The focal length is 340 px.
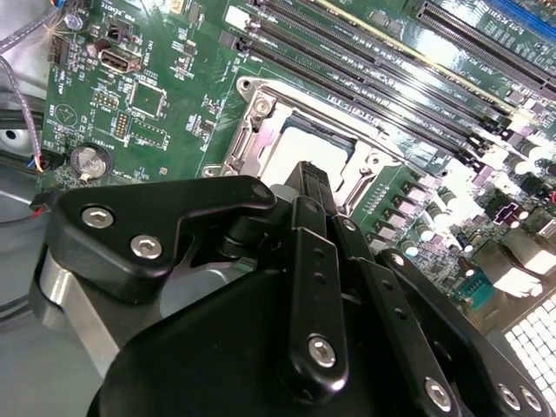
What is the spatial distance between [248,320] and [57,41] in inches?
6.84

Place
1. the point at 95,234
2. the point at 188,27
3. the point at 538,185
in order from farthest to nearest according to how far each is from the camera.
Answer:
the point at 538,185, the point at 188,27, the point at 95,234

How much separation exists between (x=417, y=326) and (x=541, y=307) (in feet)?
0.58

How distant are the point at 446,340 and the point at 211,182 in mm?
83

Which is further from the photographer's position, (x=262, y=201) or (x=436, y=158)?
(x=436, y=158)

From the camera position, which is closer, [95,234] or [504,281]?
[95,234]

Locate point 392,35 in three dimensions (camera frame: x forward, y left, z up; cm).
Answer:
(16.5, -5.6, 8.3)

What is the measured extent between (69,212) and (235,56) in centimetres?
12.9

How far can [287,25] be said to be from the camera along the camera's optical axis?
16.1 centimetres

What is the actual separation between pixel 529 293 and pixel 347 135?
0.15 meters

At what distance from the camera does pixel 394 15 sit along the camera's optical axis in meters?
0.16

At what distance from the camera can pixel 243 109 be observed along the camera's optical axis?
18.6 cm

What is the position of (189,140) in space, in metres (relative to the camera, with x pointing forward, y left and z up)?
(0.196, 0.050, 0.038)

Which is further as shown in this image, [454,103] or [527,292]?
[527,292]

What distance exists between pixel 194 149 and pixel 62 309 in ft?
0.44

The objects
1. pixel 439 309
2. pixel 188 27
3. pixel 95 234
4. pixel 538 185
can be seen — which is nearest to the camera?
pixel 95 234

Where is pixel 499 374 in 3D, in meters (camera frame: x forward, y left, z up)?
(0.084, -0.055, -0.042)

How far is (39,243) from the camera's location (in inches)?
7.62

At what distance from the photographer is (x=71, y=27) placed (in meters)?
0.17

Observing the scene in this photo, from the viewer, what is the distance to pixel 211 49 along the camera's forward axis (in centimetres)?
17.1

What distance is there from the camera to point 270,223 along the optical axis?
111 mm

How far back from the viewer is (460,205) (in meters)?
0.21

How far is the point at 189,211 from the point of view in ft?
0.30
